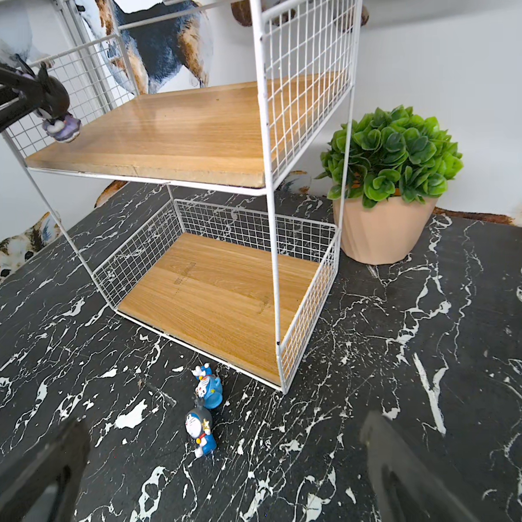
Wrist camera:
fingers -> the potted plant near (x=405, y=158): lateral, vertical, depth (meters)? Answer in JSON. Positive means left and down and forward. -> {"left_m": -0.189, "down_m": -0.043, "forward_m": 0.266}
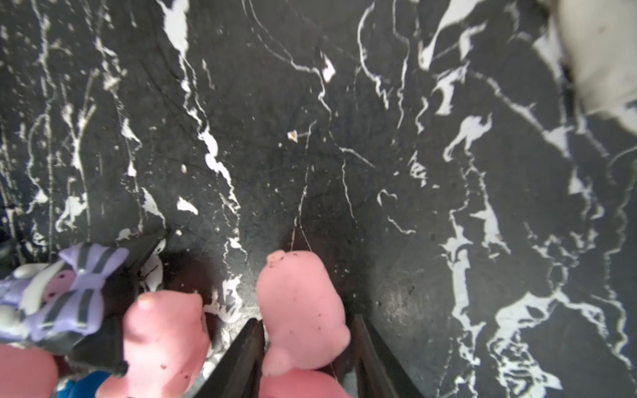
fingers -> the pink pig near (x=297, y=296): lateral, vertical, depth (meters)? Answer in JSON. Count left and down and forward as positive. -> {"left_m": 0.005, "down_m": -0.021, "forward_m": -0.003}
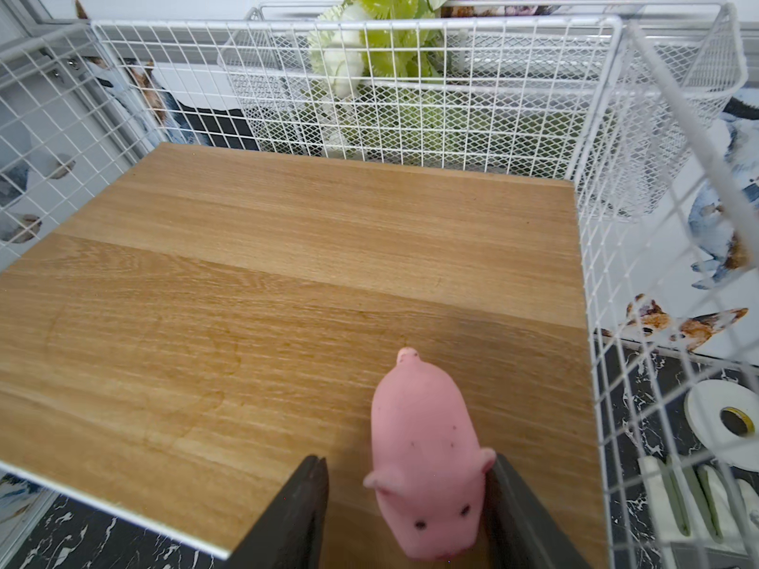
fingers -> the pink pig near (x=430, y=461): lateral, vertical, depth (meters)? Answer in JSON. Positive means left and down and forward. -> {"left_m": -0.005, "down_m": -0.019, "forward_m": -0.011}
